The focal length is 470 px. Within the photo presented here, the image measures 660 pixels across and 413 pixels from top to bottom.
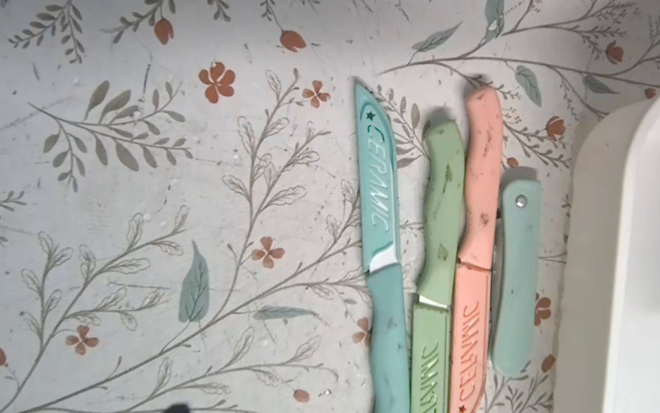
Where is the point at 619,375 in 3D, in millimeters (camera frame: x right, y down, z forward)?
(162, 89, 246)

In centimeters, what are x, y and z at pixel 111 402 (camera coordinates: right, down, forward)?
(-9.5, 8.2, 24.9)

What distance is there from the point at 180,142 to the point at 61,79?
5.5 centimetres

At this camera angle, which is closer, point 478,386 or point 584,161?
point 584,161

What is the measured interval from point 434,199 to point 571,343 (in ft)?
0.32

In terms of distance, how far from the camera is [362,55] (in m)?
0.23

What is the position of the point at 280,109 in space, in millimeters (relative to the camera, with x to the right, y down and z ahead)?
(-22, -44, 235)

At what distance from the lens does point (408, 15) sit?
0.752ft

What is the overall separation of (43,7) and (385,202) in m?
0.17

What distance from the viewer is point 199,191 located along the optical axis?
0.24m

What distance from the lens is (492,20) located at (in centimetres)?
22.9

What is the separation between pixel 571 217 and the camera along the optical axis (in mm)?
232

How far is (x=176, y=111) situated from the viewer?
9.24 inches

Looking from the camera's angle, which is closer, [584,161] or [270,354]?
[584,161]

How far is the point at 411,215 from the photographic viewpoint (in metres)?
0.24

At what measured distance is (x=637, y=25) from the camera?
0.23 metres

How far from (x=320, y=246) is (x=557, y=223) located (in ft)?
0.42

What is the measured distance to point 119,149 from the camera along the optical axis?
0.776 ft

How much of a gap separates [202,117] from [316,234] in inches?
2.93

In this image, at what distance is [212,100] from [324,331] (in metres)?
0.12
